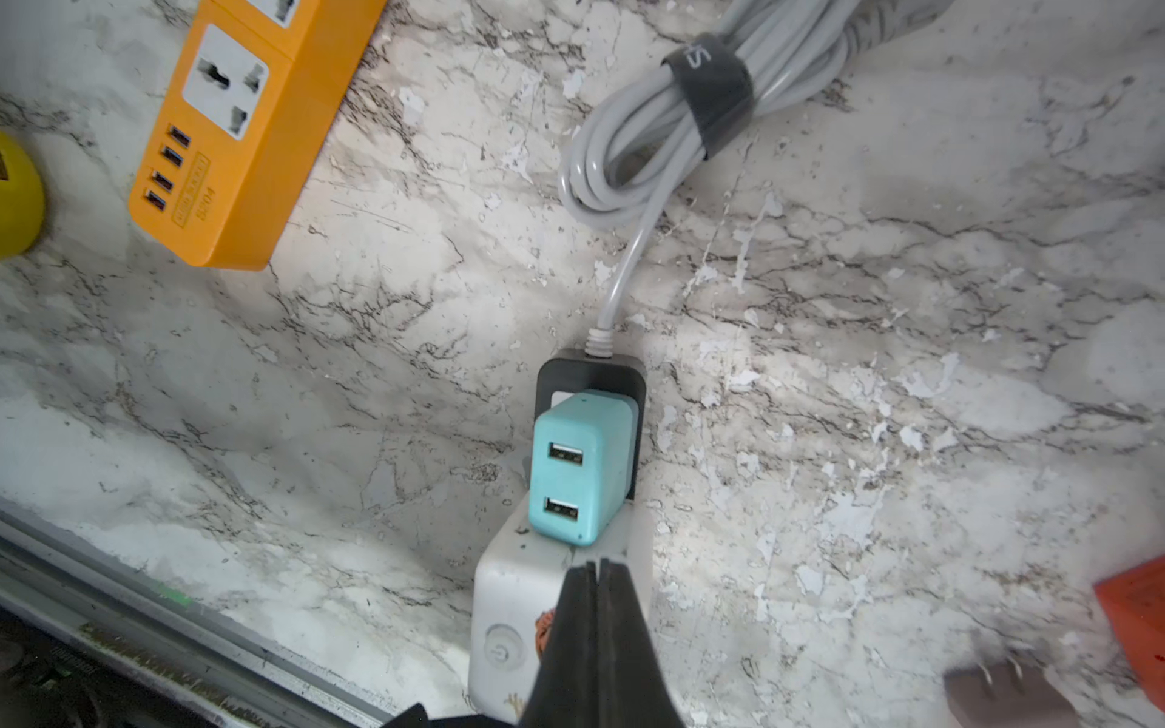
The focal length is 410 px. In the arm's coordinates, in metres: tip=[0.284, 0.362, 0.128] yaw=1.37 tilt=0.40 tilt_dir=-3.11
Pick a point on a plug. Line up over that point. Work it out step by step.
Plug: at (584, 433)
Where the gripper would land: (599, 515)
Gap right in the picture ≈ -0.005 m
Gap up in the picture ≈ 0.026 m
Picture right, in the arm's axes = (cos(yaw), sin(yaw)) = (cos(1.37), sin(1.37)) = (0.199, 0.980)
Picture up, in the arm's axes = (-sin(yaw), cos(yaw)) = (-0.980, 0.199)
Move = gap right × picture right + gap up × picture up = -0.005 × (0.199, 0.980) + 0.026 × (-0.980, 0.199) = (-0.026, 0.000) m
Target = tip + move = (0.284, 0.362) + (-0.026, 0.000) = (0.258, 0.362) m
Distance to move = √((-0.026)² + 0.000²) = 0.026 m
Already lined up (within 0.02 m)? 0.026 ≥ 0.02, so no
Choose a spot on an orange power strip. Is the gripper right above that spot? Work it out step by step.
Orange power strip: at (269, 59)
Where the gripper would land: (599, 515)
Gap right in the picture ≈ -0.148 m
Gap up in the picture ≈ 0.166 m
Picture right, in the arm's axes = (cos(yaw), sin(yaw)) = (cos(1.37), sin(1.37)) = (0.199, 0.980)
Picture up, in the arm's axes = (-sin(yaw), cos(yaw)) = (-0.980, 0.199)
Move = gap right × picture right + gap up × picture up = -0.148 × (0.199, 0.980) + 0.166 × (-0.980, 0.199) = (-0.192, -0.112) m
Target = tip + move = (0.284, 0.362) + (-0.192, -0.112) = (0.092, 0.250) m
Distance to move = √((-0.192)² + (-0.112)²) = 0.222 m
Lined up (within 0.02 m)? 0.222 ≥ 0.02, so no
